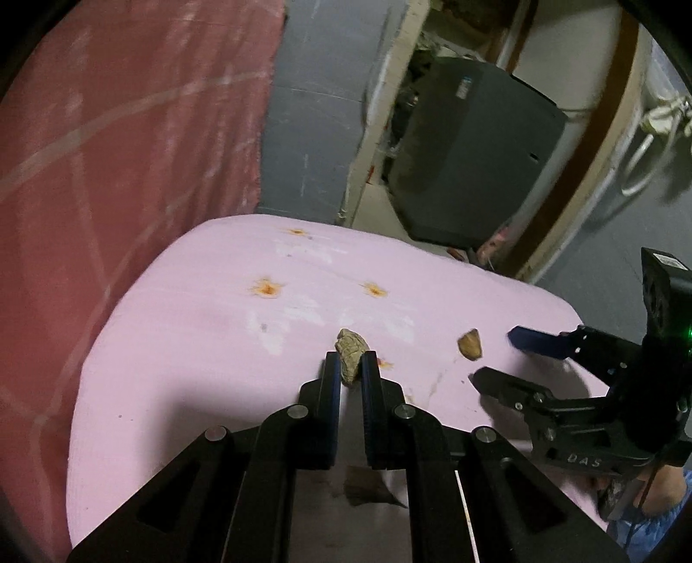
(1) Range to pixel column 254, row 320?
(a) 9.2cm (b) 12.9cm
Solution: (b) 12.9cm
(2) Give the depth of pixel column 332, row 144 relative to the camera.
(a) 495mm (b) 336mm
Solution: (a) 495mm
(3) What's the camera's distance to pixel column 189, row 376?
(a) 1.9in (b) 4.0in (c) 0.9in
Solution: (b) 4.0in
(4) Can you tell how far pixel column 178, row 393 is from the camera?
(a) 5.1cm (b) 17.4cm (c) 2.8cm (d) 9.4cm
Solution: (d) 9.4cm
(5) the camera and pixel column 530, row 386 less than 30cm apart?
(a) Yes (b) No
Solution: (a) Yes
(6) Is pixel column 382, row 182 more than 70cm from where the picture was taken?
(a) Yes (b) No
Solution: (a) Yes
